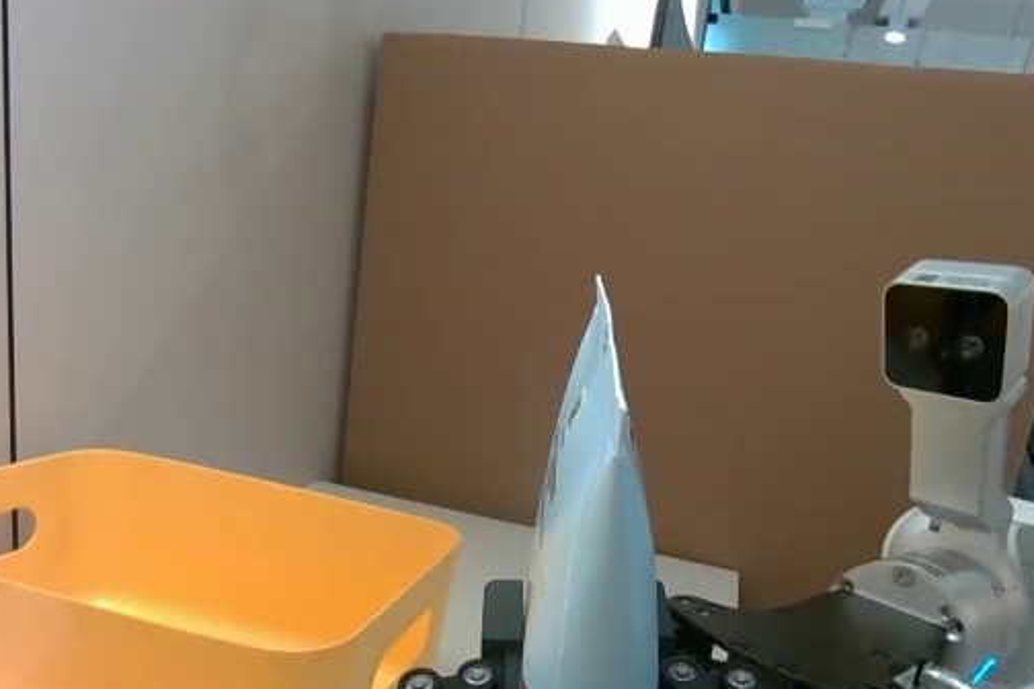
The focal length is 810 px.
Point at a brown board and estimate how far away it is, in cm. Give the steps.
Location: (712, 265)
Edge pixels: (708, 563), (750, 58)
Size in the image = √((750 − 708)² + (563 − 58)²) = 507 px
Actual size ≈ 50.5 cm
Depth = focal length × actual size ÷ size in the image = 810 × 50.5 ÷ 507 = 80.7 cm
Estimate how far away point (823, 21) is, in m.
3.824
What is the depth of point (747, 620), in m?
0.260
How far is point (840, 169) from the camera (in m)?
0.754
